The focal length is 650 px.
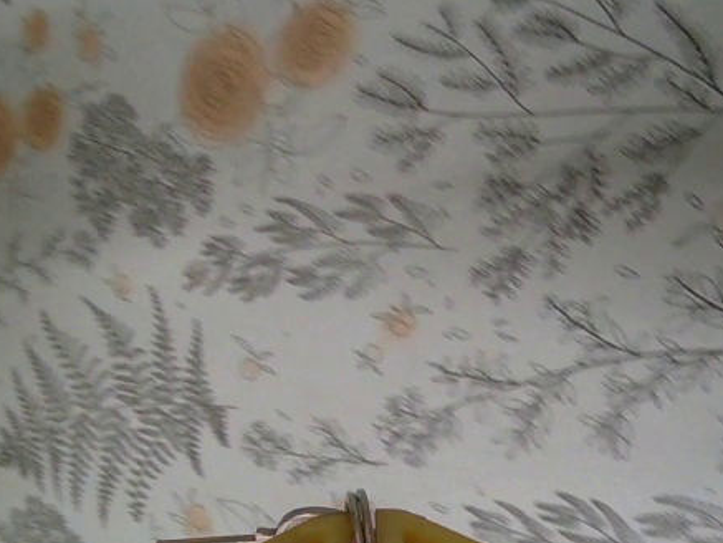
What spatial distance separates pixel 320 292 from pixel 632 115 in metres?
0.109

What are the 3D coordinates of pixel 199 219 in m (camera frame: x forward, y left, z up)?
(0.247, 0.062, 0.020)

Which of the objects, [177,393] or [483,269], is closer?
[483,269]

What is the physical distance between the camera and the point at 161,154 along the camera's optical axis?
10.07 inches

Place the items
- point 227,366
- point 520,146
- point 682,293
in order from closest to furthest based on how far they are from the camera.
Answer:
point 682,293, point 520,146, point 227,366

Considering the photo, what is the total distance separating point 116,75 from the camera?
10.55 inches

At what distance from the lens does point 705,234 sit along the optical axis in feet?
0.536

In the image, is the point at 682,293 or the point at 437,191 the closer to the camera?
the point at 682,293

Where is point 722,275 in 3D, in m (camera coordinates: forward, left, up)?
(0.161, -0.090, -0.001)

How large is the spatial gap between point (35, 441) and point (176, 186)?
0.149m

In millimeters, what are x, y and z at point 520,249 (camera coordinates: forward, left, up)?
(186, -46, 6)

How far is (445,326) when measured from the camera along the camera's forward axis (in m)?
0.198

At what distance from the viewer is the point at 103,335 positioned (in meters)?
0.275

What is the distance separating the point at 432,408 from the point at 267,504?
0.078m

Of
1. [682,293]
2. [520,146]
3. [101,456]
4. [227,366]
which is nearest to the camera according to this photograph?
[682,293]

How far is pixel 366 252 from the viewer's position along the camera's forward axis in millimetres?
211

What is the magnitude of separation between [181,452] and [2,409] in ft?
0.400

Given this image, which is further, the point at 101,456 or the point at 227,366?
the point at 101,456

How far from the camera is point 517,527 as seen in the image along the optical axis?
0.614ft

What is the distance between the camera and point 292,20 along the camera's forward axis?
225 mm

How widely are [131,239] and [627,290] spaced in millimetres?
191

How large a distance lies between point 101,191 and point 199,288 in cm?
6.9

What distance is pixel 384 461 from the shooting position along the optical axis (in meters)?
0.209
